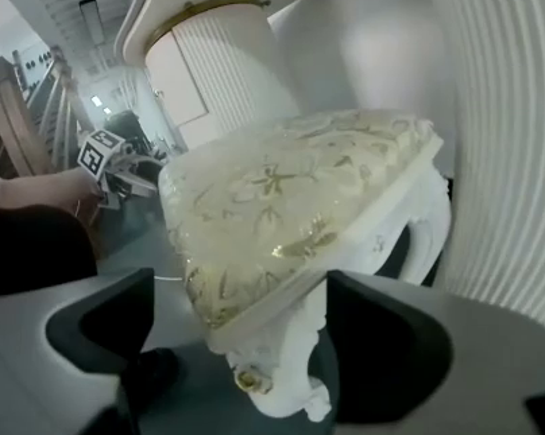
Tell me how far it is between the point at [120, 191] and the point at [386, 298]. Answer in mm. -> around 434 mm
What's the depth of the point at [99, 151] in this frame in mm? -> around 275 mm
Next: the point at [386, 298] or the point at [89, 154], which is closer to the camera? -> the point at [386, 298]
Is the point at [120, 191] at a shallower depth than the point at [101, 295]? -> no
How far from the point at [104, 290] is the point at [99, 151] in mm? -> around 371 mm
what depth is the point at [89, 306] at
Answer in mm. -> around 43 mm
